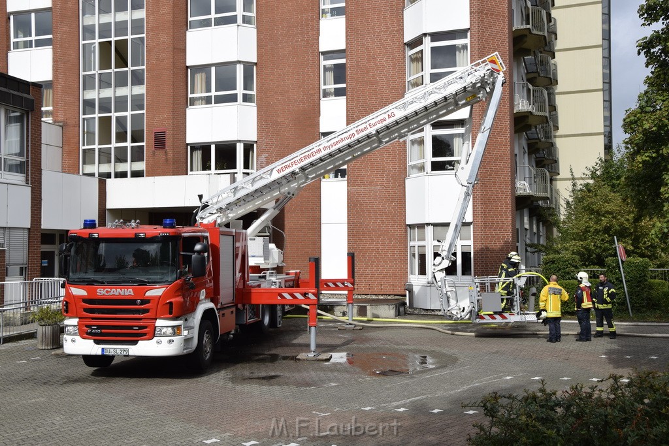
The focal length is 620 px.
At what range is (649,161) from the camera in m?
10.3

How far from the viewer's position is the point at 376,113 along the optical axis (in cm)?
1559

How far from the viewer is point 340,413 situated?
8273mm

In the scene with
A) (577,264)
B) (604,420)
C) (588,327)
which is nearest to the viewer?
(604,420)

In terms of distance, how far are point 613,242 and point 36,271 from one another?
20.2m

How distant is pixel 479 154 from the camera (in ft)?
52.2

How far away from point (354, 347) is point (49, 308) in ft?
23.7

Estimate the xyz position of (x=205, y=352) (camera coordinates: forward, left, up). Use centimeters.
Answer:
(1145, 237, -238)

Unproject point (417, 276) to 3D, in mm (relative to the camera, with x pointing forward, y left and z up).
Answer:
(21219, -2812, -1823)

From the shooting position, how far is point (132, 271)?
1058cm

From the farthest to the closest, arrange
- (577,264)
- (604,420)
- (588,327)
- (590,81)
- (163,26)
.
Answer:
1. (590,81)
2. (163,26)
3. (577,264)
4. (588,327)
5. (604,420)

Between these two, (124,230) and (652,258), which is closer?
(124,230)

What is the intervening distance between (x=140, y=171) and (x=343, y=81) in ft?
28.3

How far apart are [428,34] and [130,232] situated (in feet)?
45.8

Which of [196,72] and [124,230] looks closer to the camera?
[124,230]

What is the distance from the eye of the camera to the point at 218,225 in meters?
15.7

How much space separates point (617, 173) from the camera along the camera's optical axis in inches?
1248

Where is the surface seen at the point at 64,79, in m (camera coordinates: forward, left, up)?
(25.34, 10.98, 5.84)

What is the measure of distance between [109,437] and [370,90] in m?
17.1

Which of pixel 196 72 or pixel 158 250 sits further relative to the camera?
pixel 196 72

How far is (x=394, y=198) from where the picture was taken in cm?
2194

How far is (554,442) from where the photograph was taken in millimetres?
4410

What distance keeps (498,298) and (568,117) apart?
3280 cm
